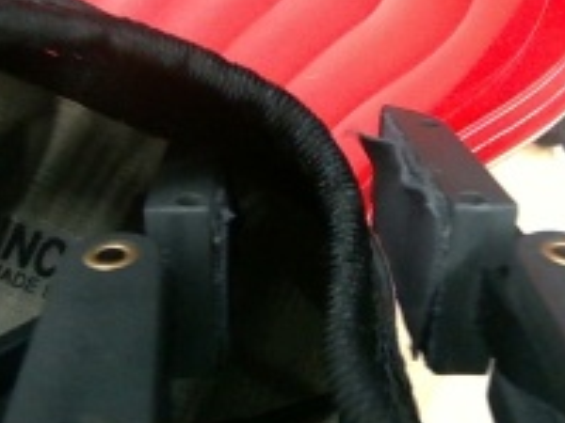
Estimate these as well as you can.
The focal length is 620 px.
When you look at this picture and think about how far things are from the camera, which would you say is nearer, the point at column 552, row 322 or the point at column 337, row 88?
point at column 552, row 322
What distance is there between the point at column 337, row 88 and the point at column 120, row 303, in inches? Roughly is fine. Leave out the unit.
5
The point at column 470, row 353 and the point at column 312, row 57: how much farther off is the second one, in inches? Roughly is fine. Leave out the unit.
3
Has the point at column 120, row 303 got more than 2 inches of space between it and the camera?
Yes
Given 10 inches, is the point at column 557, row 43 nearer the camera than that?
Yes
